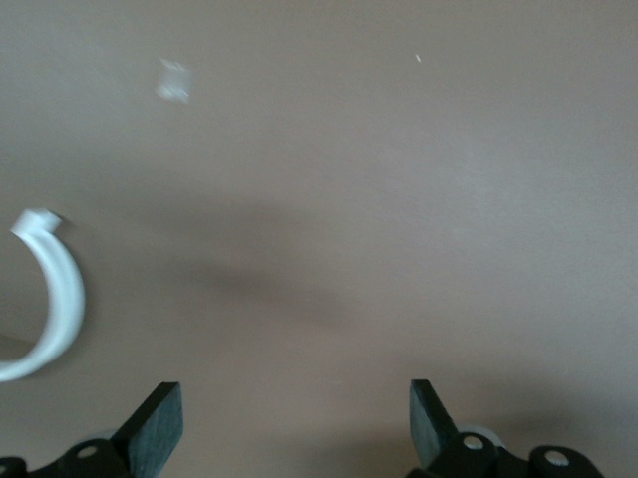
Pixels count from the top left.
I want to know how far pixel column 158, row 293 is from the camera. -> about 36.8 cm
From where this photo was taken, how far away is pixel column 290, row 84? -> about 33.9 cm
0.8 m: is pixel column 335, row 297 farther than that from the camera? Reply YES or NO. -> NO
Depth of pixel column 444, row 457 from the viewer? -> about 9.9 cm
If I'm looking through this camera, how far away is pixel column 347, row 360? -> about 37.1 cm
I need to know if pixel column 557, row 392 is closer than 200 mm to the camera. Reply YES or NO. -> NO
